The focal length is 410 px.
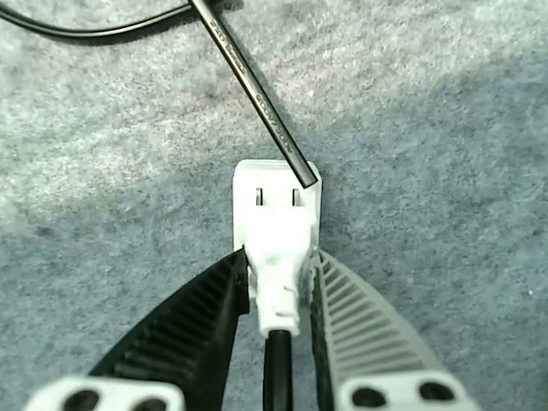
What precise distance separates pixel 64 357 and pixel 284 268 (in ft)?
0.389

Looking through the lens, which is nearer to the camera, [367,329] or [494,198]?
[367,329]

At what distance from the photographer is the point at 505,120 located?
15.1 cm

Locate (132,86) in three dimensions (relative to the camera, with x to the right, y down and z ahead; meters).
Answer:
(-0.049, -0.042, 0.144)

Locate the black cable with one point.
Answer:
(252, 81)

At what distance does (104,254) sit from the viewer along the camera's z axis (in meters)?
0.164

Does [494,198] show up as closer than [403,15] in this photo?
No

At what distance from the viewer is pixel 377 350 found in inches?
3.46

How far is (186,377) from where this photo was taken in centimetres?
8.3

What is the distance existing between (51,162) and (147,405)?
11.1cm

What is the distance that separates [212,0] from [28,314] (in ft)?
0.471

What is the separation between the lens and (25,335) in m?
0.176

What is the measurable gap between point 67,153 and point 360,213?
0.112 m

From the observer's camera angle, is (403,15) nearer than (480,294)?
Yes

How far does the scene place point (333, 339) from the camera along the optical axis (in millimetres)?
93

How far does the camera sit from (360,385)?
7.7cm

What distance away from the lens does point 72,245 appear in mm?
163

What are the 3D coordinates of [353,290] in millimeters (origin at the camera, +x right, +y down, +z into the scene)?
(21, 23, 111)
